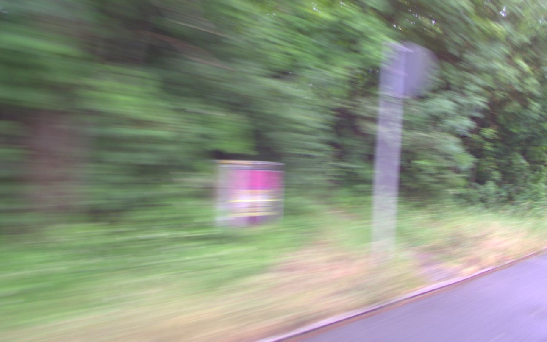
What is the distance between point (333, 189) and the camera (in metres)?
8.75

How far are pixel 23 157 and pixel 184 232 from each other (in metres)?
1.74

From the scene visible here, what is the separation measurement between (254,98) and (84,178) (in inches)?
101

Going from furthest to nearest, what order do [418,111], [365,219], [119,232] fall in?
[418,111], [365,219], [119,232]

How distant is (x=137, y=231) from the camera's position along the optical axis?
13.1 feet

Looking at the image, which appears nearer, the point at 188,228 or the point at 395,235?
the point at 188,228

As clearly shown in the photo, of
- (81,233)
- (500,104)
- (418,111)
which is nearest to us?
(81,233)

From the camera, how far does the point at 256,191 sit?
5754mm

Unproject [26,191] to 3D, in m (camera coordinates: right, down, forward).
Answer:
(-2.17, 0.18, 3.64)

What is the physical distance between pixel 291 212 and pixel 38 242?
3.46m

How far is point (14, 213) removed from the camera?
3728 millimetres

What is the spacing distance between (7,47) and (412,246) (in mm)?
5640

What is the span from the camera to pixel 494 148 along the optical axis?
10.6 meters

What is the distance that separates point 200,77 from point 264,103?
0.99m

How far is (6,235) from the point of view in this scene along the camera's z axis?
4004 millimetres

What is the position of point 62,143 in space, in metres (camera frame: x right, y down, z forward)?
(-2.00, -0.25, 3.94)

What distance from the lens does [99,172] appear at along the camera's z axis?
405cm

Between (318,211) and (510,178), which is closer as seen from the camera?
(318,211)

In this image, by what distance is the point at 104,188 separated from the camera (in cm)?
408

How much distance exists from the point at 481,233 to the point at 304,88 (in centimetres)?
408

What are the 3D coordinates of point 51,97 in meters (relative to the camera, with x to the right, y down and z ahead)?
(-1.91, -0.61, 3.60)

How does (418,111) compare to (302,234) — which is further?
(418,111)

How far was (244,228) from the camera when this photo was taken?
17.8ft
